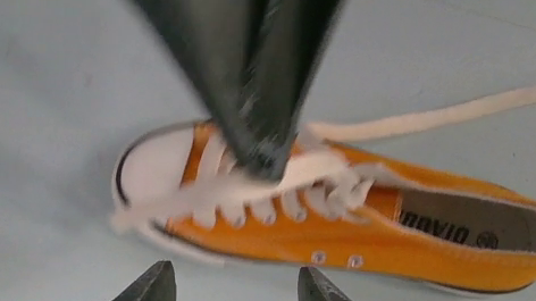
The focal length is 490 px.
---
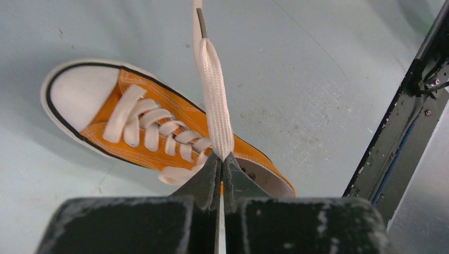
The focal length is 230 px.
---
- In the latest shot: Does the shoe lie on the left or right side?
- left
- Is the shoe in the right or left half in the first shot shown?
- right
